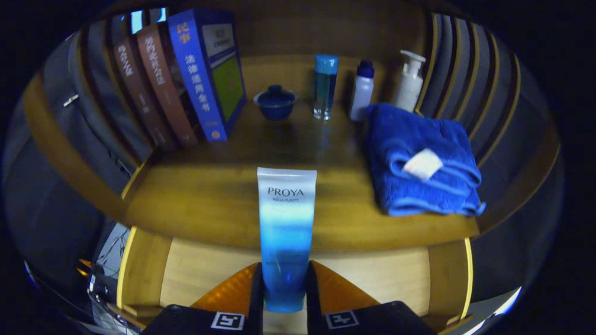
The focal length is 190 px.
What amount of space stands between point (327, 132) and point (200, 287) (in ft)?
1.196

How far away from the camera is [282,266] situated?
0.105m

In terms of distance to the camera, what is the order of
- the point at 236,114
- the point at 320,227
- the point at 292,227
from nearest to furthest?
the point at 292,227, the point at 320,227, the point at 236,114

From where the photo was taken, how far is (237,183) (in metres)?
0.242

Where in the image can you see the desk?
(198, 195)

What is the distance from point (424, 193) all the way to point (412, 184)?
20 millimetres

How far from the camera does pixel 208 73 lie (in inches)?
8.29

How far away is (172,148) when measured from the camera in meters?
0.289

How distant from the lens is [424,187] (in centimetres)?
17.9

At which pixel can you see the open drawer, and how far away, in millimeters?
(198, 271), 244 millimeters

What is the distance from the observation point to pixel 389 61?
12.33 inches

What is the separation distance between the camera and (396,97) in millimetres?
310

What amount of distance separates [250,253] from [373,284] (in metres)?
0.210

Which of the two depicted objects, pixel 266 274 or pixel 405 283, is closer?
pixel 266 274

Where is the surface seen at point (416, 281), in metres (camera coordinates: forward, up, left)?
(0.226, -0.212, -0.208)

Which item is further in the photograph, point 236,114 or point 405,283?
point 236,114

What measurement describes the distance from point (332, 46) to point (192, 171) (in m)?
0.363

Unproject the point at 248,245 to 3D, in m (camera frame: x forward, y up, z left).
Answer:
(0.180, -0.092, 0.050)

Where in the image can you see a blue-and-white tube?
(286,224)

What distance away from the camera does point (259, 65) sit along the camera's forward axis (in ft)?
1.130
